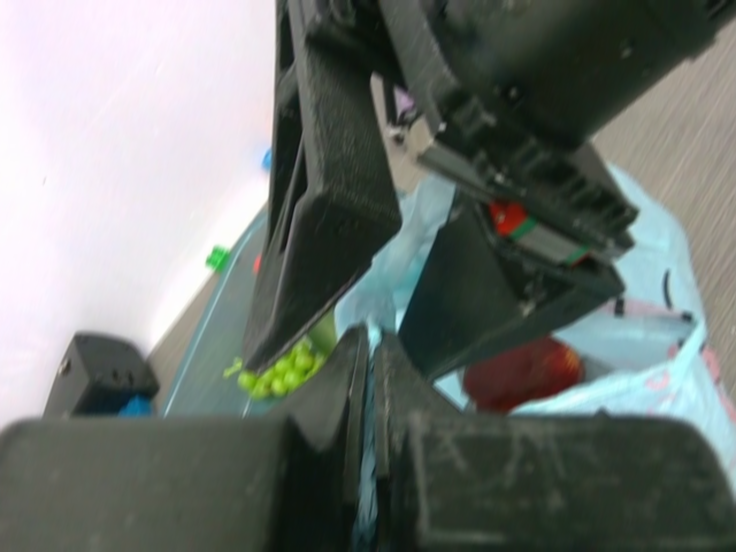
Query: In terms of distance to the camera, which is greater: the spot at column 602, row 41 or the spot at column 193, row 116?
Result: The spot at column 193, row 116.
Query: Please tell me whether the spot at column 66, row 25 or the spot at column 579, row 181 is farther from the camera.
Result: The spot at column 66, row 25.
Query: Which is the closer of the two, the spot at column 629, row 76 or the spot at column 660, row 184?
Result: The spot at column 629, row 76.
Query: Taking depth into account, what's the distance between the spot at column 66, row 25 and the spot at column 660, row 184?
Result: About 63.8 centimetres.
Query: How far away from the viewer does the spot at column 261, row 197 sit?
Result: About 77.0 centimetres.
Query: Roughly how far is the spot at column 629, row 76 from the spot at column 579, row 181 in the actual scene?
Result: About 2.5 centimetres.
